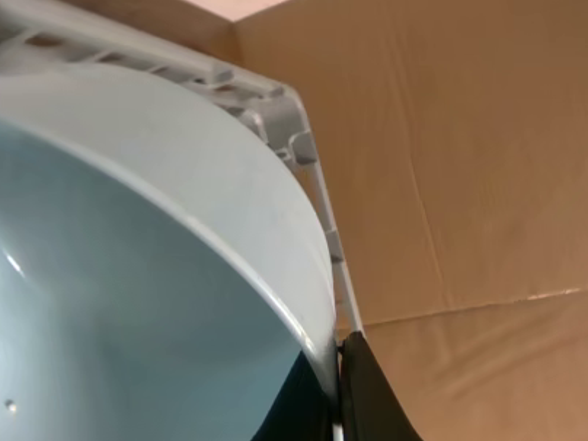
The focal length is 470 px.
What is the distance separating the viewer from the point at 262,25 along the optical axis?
572 millimetres

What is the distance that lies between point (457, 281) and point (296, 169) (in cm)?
24.7

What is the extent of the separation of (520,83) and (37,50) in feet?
1.480

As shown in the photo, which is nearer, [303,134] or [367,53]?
[303,134]

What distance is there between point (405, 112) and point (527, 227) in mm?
187

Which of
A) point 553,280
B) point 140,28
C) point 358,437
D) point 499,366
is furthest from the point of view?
point 499,366

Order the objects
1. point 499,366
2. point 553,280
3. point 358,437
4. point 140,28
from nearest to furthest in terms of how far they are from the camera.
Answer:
point 358,437 → point 140,28 → point 553,280 → point 499,366

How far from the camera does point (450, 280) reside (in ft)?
1.800

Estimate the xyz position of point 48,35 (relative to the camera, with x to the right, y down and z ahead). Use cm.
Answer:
(-10.1, -7.7, 19.8)

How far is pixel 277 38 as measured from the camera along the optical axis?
1.867 feet

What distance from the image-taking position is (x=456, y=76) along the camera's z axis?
504 mm

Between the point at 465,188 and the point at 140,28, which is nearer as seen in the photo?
the point at 140,28

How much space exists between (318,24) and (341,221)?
23.8 centimetres

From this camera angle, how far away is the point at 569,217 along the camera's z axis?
490 millimetres

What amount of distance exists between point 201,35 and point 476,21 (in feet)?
0.966

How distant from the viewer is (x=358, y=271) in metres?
0.585

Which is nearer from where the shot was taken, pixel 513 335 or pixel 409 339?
pixel 513 335

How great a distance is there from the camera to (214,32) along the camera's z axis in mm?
531

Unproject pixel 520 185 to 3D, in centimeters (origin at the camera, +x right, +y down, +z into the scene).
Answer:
(24.9, -3.8, 50.2)

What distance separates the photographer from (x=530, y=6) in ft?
1.526

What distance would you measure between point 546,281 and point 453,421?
0.210 m

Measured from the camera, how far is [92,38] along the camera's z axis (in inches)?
8.20

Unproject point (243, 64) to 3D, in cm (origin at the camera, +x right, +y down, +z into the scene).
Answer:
(-6.2, -19.5, 58.8)
